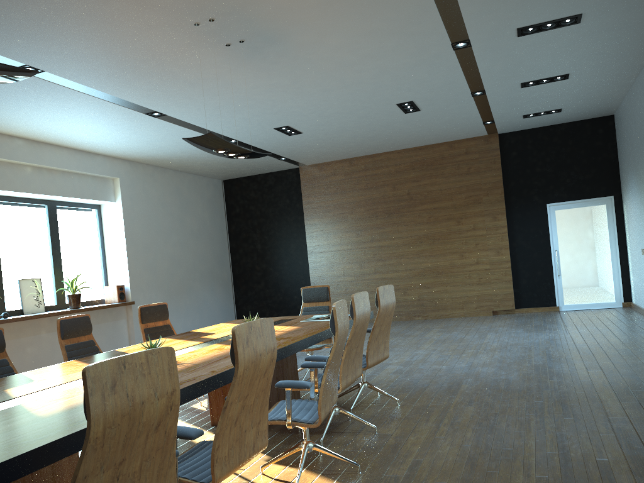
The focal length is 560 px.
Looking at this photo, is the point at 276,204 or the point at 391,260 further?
the point at 276,204

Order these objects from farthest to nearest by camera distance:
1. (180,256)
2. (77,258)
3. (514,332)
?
(180,256) → (77,258) → (514,332)

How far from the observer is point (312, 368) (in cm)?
394

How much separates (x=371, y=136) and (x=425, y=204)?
222 centimetres

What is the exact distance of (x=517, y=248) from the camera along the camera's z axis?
449 inches

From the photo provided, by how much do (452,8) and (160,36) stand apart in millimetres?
2838

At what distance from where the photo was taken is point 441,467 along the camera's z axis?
3.57 meters

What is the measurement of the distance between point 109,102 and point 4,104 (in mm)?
1204

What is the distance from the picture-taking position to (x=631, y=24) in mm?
6224

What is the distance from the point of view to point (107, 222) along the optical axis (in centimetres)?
1044

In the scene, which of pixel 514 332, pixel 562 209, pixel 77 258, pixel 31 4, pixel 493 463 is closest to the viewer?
pixel 493 463

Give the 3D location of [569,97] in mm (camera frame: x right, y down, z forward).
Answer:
(4055, -2776, 9128)

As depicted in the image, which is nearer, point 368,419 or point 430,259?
point 368,419

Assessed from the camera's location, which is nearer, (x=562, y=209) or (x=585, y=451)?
(x=585, y=451)

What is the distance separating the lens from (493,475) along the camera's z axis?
3369 mm

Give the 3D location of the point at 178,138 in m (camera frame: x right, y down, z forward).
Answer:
(-2.39, -2.15, 9.30)

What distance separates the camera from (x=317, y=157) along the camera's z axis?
12073mm

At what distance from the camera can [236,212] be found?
538 inches

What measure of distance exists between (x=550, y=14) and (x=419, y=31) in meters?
1.34

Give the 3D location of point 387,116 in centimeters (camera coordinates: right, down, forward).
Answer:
(109, -249, 920)

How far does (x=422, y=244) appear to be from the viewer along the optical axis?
11985 millimetres

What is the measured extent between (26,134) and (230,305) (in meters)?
6.47

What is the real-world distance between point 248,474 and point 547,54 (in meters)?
6.12
